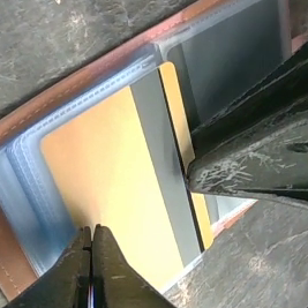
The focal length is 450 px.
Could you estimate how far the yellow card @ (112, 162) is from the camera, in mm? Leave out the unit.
148

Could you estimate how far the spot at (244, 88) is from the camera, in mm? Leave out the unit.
191

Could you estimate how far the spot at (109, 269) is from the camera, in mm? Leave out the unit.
103

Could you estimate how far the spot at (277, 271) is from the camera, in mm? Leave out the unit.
276

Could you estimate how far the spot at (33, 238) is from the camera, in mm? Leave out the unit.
136

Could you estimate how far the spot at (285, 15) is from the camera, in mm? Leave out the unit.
200

